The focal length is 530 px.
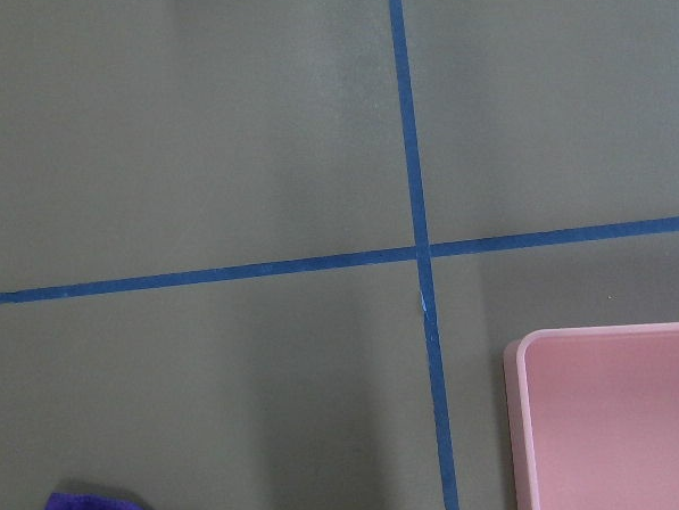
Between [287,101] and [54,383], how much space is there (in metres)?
0.29

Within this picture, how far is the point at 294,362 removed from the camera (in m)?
0.40

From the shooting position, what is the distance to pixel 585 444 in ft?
1.17

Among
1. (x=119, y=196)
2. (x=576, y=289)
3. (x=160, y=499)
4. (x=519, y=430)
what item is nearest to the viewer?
(x=519, y=430)

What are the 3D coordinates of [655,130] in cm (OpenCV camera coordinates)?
(23.0, -9.1, 37.9)

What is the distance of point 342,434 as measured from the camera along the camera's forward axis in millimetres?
384

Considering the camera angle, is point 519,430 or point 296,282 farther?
point 296,282

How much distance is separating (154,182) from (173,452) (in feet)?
0.69

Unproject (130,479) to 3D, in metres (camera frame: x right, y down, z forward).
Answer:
(-0.160, 0.172, 0.403)

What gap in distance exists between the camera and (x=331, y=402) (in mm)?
388

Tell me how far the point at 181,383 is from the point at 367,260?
172mm

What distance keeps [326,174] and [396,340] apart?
5.42 inches

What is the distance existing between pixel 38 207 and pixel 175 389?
0.635ft

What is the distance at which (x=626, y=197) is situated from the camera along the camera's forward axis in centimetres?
37.6

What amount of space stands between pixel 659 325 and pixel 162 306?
1.108 ft

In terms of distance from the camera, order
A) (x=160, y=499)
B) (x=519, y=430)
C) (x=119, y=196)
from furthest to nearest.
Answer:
(x=119, y=196) > (x=160, y=499) > (x=519, y=430)

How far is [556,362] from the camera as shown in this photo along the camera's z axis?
1.202 feet

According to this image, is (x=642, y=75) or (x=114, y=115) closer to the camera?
(x=642, y=75)

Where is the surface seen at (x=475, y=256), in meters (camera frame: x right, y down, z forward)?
(0.100, 0.001, 0.386)

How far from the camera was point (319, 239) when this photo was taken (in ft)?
1.33

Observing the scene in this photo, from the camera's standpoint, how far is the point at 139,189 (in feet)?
1.41

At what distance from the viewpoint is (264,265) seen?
408 millimetres

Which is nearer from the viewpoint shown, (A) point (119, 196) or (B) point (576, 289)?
(B) point (576, 289)
